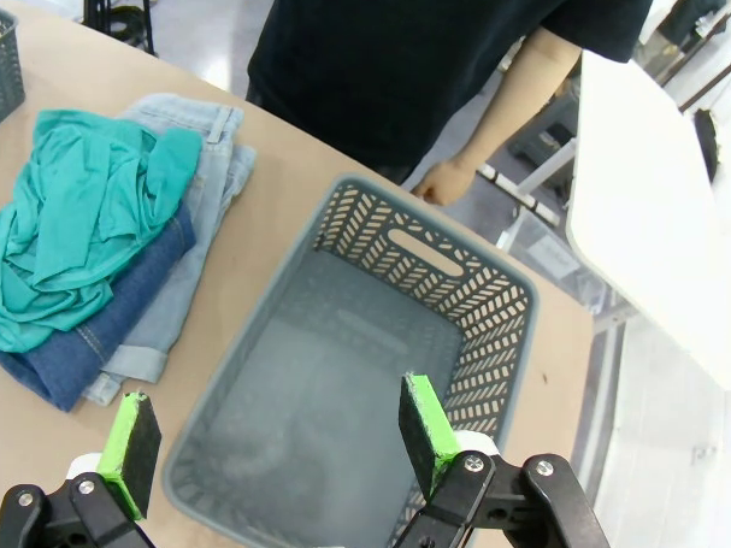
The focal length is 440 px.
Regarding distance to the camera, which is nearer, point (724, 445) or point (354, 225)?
point (354, 225)

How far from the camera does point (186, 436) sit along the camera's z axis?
0.244 meters

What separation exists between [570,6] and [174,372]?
589mm

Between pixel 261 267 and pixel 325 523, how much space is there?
0.863 feet

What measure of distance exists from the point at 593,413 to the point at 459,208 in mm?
1047

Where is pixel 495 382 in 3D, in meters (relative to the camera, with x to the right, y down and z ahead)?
(0.118, 0.098, 0.375)

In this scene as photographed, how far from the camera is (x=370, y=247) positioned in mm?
445

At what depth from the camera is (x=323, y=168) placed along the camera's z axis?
52.9cm

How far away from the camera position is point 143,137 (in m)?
0.381

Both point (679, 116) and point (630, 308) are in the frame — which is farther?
point (679, 116)

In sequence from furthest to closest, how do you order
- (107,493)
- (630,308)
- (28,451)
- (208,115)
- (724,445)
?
(724,445)
(630,308)
(208,115)
(28,451)
(107,493)

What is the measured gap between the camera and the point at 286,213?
484mm

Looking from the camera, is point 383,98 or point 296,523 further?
point 383,98

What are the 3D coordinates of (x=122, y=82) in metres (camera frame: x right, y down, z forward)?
(-0.324, -0.259, 0.483)

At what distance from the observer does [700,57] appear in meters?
1.808

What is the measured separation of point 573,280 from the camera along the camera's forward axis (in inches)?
72.44

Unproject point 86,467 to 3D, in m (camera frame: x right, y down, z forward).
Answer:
(-0.065, 0.045, 0.079)

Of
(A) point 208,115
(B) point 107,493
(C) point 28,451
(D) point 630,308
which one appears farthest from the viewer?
(D) point 630,308

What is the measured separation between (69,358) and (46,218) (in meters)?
0.119

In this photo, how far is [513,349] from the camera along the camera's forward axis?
37.8 cm

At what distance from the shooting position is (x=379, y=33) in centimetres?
45.7

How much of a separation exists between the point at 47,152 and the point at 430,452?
402mm

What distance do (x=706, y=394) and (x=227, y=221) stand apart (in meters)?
1.634
